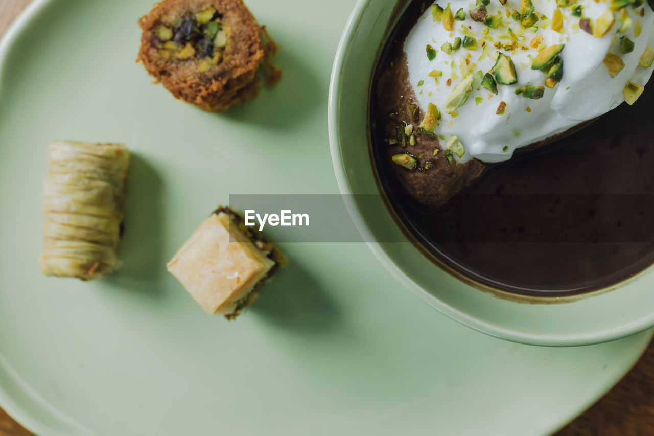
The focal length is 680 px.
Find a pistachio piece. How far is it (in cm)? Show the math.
Pixel: (458, 95)
Opposite edges: (445, 112), (472, 76)
Apparent size = sqrt((472 - 445)^2 + (112 - 76)^2) = 45 px
Physical size ≈ 1.1 cm
Distance from the camera = focal length * physical size / apparent size = 680 * 1.1 / 45 = 16.6 cm
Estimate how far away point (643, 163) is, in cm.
18.6
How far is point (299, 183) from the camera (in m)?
0.207
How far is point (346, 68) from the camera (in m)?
0.170
